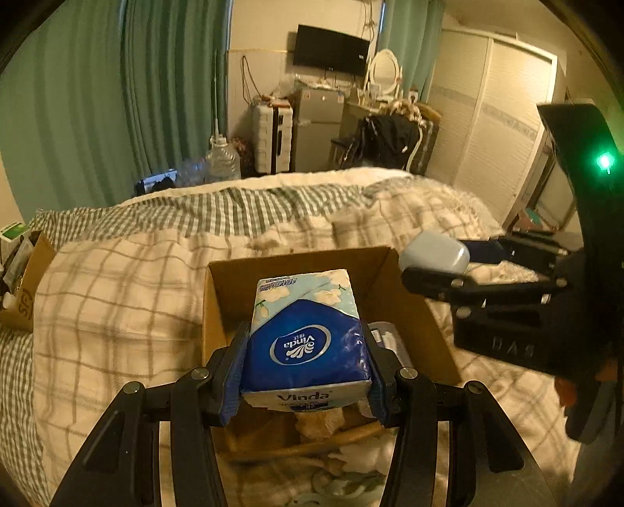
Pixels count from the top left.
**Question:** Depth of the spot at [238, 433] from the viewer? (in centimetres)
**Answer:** 20.3

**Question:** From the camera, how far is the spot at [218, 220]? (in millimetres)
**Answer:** 413

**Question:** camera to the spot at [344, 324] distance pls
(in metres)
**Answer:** 0.100

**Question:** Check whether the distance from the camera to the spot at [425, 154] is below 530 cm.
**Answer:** yes

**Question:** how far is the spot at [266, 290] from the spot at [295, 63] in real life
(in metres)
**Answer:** 2.310

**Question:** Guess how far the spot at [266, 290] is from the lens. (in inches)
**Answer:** 4.9

